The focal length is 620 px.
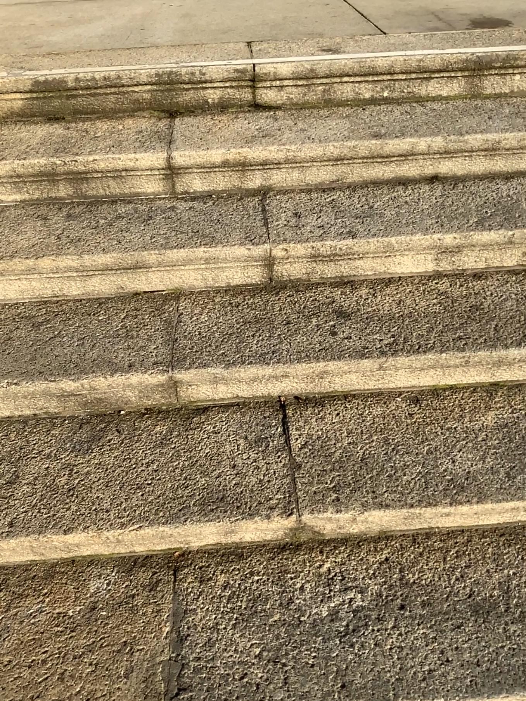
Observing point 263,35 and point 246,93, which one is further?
point 263,35

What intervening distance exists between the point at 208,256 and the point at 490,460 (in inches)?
32.7

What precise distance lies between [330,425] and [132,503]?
18.8 inches

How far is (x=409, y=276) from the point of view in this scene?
1647 mm

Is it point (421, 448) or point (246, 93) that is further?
point (246, 93)

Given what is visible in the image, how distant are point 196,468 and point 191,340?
12.3 inches

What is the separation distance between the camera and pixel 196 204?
1764mm

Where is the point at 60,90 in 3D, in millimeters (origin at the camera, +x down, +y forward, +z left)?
(-796, 1881, 621)

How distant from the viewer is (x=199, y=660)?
1128mm

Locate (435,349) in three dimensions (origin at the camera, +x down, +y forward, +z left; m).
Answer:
(0.00, 1.42, -0.40)

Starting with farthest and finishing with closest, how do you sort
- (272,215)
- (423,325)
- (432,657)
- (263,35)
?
(263,35), (272,215), (423,325), (432,657)

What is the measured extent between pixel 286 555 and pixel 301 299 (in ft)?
2.10

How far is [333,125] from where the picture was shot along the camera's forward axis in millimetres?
1864

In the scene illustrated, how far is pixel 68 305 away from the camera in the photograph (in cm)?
161

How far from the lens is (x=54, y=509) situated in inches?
49.5

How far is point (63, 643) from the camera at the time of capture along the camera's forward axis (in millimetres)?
1169

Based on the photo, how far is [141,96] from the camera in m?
1.92

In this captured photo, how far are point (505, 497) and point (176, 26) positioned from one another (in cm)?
210

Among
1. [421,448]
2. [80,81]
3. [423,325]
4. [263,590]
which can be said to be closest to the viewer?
[263,590]

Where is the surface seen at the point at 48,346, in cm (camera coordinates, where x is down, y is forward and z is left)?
(-1, 148, 51)

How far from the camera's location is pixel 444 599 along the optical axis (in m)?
1.22

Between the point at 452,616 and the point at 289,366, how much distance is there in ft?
1.96

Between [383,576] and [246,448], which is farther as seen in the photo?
[246,448]
